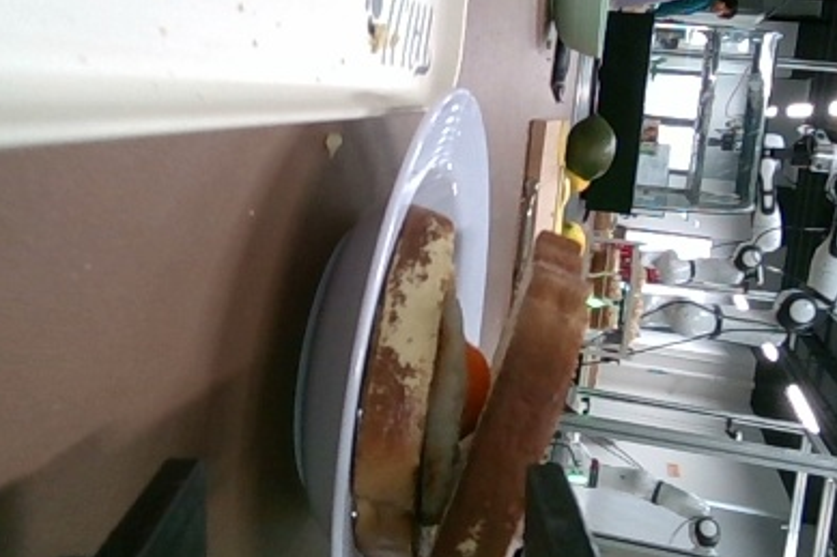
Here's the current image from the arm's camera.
Where does the plate near 321,392 sit, left or right, with respect to the gripper?
Answer:
left
depth of the plate near 321,392
Use cm.
Answer:
approx. 24.4 cm
